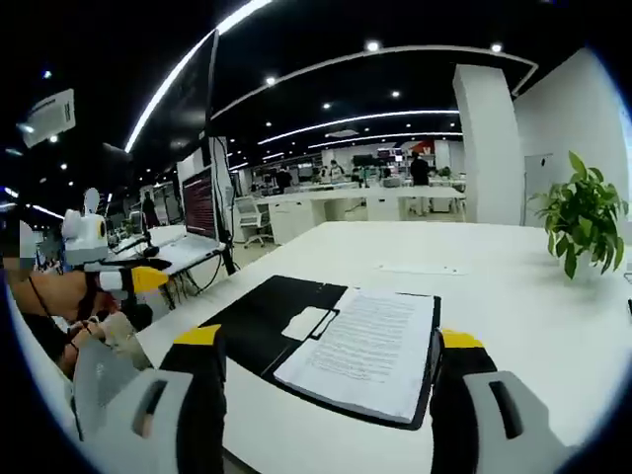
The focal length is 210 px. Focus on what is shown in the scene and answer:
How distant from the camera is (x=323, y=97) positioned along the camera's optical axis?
144.98 inches

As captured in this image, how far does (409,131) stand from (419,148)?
0.627 metres

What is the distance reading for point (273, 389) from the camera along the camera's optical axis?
0.834ft

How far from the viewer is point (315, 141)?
18.592 ft

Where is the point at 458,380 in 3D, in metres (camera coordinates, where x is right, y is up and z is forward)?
(0.074, -0.076, 0.077)

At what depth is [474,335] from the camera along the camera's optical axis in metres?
0.280

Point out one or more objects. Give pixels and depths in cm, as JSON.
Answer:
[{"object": "folder", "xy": [262, 320], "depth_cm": 43.0}]

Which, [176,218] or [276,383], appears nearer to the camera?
[276,383]

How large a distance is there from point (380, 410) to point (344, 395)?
56 mm

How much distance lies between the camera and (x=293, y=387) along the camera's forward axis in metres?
0.254

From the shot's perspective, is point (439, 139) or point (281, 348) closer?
point (281, 348)

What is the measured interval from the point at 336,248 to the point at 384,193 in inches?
75.21

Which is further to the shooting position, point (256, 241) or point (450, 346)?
point (256, 241)

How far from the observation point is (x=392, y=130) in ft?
18.190

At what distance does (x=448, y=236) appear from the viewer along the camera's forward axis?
2.557 ft

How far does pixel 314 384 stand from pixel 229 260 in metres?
0.638

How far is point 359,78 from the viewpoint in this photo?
297.0cm

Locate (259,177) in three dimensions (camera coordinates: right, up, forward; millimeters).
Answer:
(-1875, 1884, 5633)
